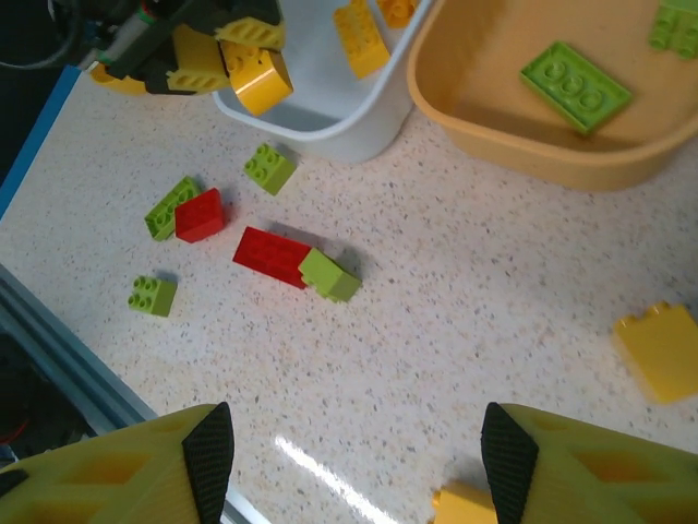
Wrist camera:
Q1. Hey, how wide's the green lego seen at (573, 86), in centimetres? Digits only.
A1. 3.4

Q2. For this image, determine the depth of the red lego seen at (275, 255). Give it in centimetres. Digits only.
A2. 32.6

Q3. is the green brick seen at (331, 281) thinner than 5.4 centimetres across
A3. Yes

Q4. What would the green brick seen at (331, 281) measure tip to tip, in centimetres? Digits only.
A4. 4.3

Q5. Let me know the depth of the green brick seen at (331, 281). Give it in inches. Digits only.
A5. 11.3

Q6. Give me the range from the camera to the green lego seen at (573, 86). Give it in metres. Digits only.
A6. 0.270

